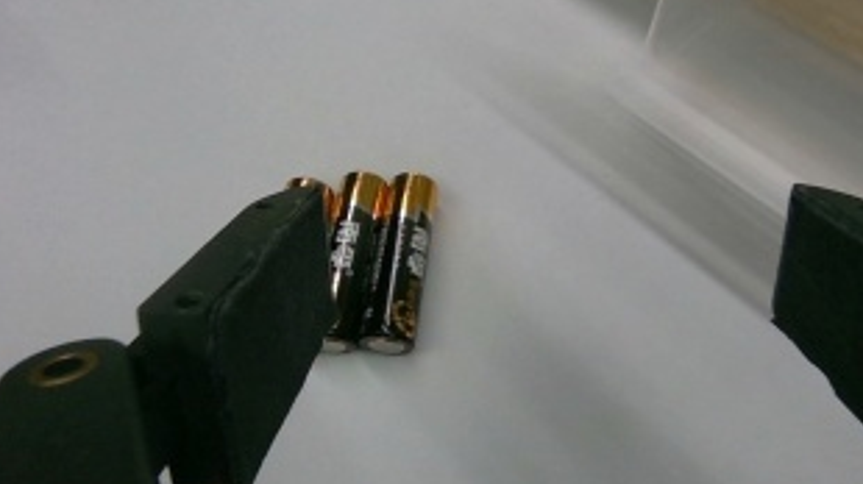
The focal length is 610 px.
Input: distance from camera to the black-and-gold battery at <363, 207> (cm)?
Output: 16.9 centimeters from the camera.
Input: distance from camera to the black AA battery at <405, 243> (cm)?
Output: 16.4 centimeters from the camera.
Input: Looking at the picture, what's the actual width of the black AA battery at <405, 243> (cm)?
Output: 1.3 centimeters wide.
